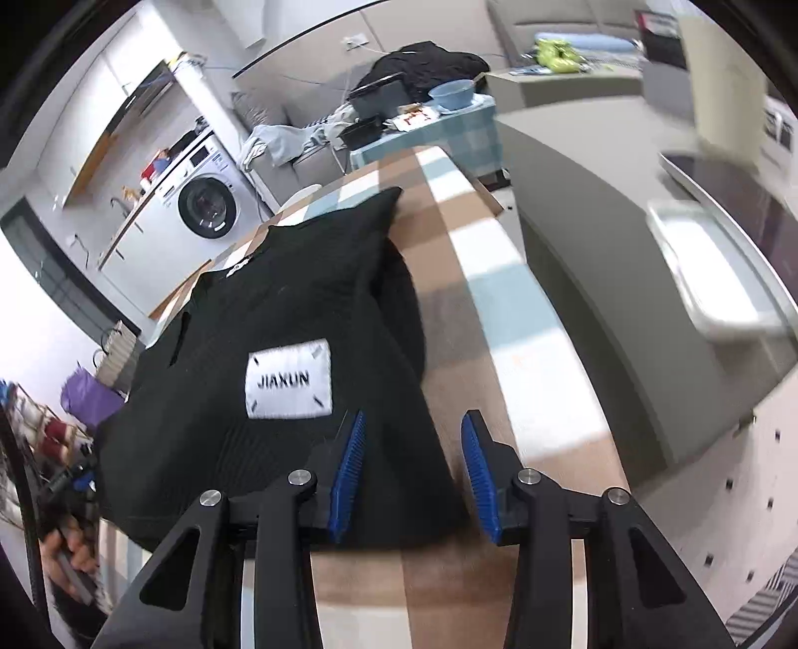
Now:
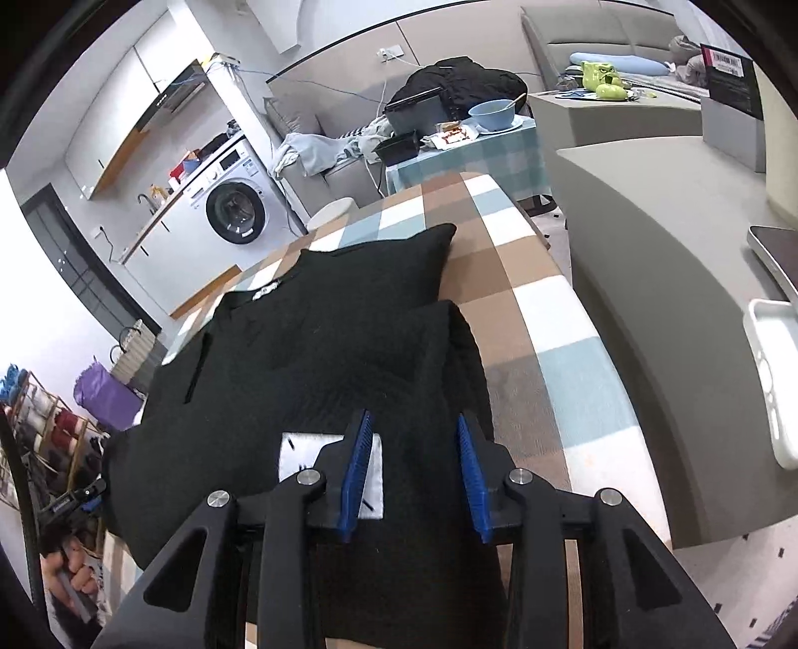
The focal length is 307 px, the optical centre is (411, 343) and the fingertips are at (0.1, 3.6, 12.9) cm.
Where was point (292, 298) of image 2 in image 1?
[260, 272]
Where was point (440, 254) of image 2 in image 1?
[387, 214]
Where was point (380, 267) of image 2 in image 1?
[337, 232]
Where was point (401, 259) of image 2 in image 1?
[354, 223]
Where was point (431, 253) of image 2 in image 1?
[380, 214]
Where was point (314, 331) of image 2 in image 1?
[279, 292]
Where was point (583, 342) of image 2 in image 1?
[511, 268]
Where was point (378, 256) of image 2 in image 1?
[336, 223]
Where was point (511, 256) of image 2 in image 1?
[450, 209]
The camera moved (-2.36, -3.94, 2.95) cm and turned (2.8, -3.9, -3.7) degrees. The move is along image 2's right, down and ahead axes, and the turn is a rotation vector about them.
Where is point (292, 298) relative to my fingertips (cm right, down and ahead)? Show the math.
Same point in image 1: (260, 272)
Lens distortion: too large to triangulate
Estimated depth ≈ 33.6 cm
Right of the camera ≈ -13.9 cm
Down from the camera ≈ -5.2 cm
Offset = (right, down, depth) − fingertips = (-13.9, -5.2, 33.6) − (0.1, 3.6, 12.9) = (-14.0, -8.8, 20.7) cm
Between the fingers? no
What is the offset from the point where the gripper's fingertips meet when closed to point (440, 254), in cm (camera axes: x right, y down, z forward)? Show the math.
Same point in image 1: (387, 214)
Lens distortion: too large to triangulate
Estimated depth ≈ 28.1 cm
Right of the camera ≈ 2.7 cm
Down from the camera ≈ -8.4 cm
Offset = (right, down, depth) − fingertips = (2.7, -8.4, 28.1) − (0.1, 3.6, 12.9) = (2.6, -12.0, 15.2) cm
Between the fingers? no
